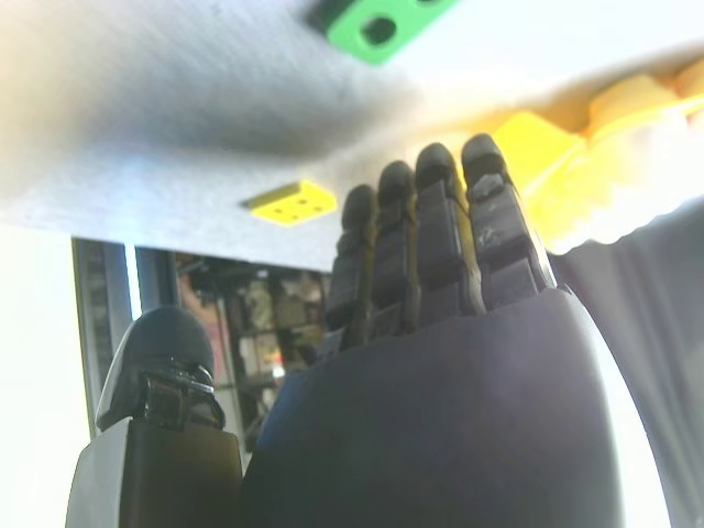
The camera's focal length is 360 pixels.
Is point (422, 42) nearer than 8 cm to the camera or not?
nope
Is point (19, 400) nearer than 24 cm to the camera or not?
nope
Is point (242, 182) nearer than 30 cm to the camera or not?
yep
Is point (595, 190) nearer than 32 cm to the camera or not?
yep
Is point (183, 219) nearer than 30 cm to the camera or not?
yep
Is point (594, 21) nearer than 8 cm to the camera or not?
nope
